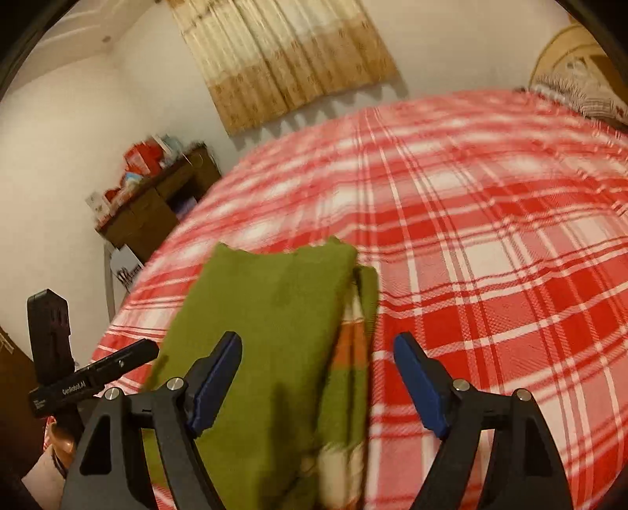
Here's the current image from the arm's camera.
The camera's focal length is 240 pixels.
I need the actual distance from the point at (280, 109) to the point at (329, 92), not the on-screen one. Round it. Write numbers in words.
forty-two centimetres
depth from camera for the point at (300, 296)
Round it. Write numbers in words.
twenty centimetres
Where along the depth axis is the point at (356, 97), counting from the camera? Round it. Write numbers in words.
one hundred fifty-four centimetres
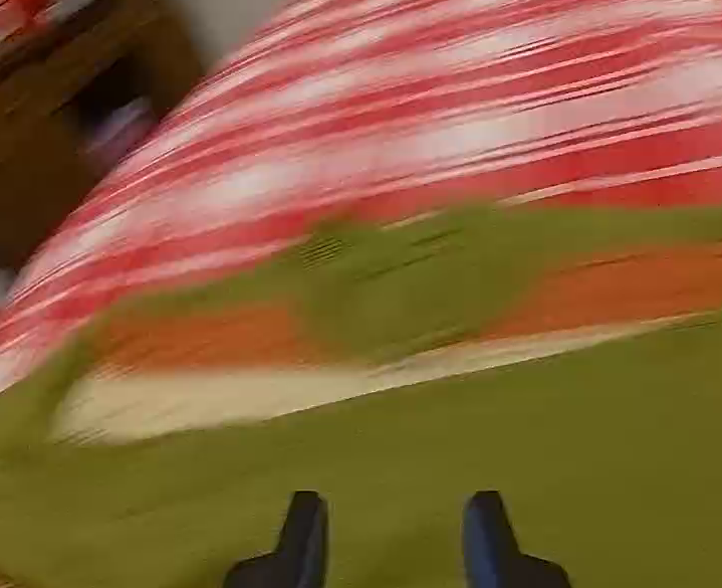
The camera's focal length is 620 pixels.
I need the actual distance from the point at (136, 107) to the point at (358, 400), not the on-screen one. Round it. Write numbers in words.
one hundred ninety-six centimetres
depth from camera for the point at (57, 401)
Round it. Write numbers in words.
thirty-two centimetres
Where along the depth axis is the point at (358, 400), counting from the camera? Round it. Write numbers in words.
twenty-five centimetres
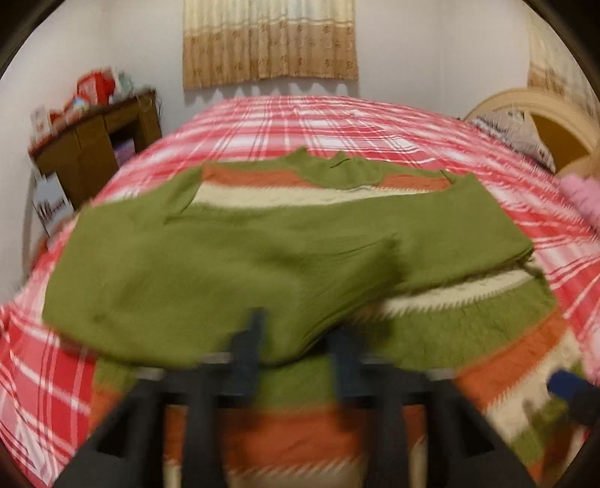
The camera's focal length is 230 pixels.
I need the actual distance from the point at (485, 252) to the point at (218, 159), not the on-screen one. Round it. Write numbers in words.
thirty-eight centimetres
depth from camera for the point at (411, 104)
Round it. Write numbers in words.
one hundred sixty-eight centimetres
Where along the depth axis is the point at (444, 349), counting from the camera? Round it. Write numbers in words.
twelve centimetres
